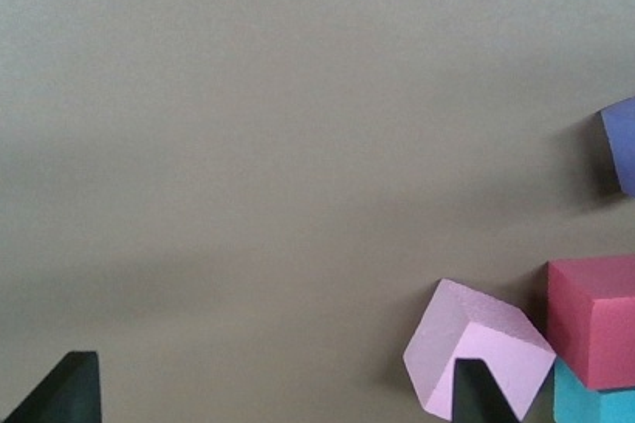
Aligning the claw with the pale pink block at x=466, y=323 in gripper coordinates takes 10 centimeters right and 5 centimeters down.
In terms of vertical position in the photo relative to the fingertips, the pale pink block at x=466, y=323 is further up.
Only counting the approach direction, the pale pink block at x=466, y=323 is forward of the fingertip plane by 18 centimeters.
